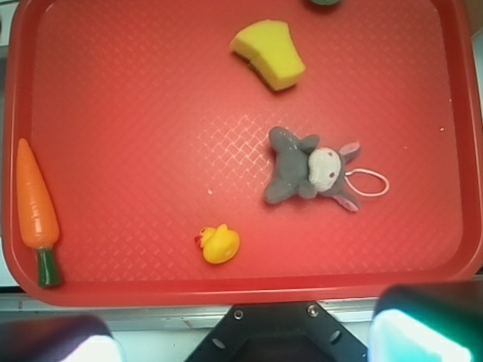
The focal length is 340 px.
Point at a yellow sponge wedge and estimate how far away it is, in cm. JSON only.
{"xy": [269, 56], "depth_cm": 26.9}
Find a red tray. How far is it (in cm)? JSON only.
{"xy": [124, 118], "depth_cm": 29.2}
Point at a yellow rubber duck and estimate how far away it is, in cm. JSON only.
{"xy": [218, 243], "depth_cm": 26.3}
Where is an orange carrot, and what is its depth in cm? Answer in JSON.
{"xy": [37, 208], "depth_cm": 26.8}
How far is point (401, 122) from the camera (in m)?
0.296
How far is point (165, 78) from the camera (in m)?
0.295
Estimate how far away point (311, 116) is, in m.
0.295
